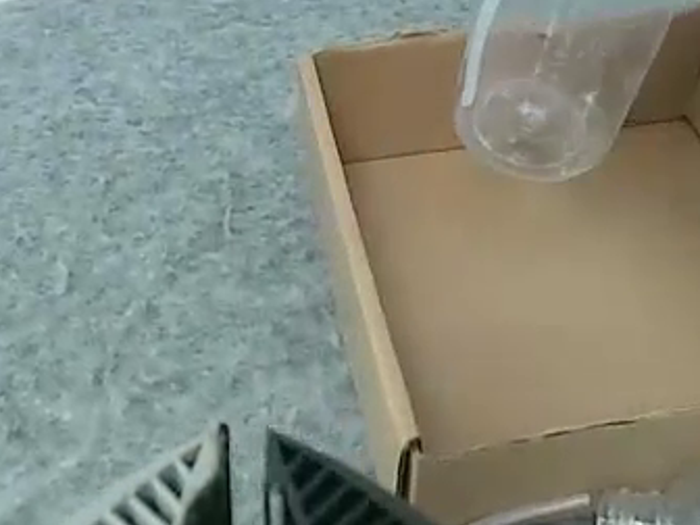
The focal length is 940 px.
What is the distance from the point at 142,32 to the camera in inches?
18.88

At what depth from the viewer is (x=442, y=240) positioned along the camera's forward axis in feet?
1.224

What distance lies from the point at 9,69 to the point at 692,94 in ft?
1.045

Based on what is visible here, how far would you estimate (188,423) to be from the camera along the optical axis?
1.031 ft

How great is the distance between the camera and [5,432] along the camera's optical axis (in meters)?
0.315

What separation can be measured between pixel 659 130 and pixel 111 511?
1.168ft

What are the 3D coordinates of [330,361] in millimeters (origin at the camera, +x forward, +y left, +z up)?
(333, 7, -35)

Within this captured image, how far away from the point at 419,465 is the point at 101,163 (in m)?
0.227

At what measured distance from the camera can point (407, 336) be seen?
1.141 ft

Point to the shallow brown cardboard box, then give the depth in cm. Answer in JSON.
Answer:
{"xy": [586, 301], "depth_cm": 35.0}

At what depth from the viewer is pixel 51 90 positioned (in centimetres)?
44.7

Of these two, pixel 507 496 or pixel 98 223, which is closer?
pixel 507 496

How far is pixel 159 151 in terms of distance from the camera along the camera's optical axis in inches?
16.24

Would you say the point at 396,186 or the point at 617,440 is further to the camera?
the point at 396,186

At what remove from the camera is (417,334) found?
0.348 meters

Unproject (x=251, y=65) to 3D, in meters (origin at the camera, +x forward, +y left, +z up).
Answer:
(0.458, 0.048, 0.095)

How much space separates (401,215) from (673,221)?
10.7 centimetres
